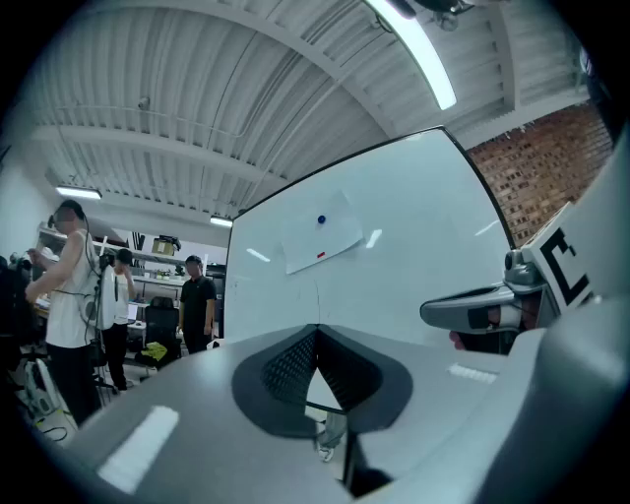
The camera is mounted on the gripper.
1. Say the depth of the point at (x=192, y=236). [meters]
2.5
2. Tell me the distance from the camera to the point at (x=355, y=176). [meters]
0.5
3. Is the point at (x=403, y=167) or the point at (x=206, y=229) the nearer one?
point at (x=403, y=167)
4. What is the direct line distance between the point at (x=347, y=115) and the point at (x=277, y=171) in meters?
1.2
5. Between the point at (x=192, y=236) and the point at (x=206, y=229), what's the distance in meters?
0.3
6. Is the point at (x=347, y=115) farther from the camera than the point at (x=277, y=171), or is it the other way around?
point at (x=277, y=171)
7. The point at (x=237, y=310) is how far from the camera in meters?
0.6
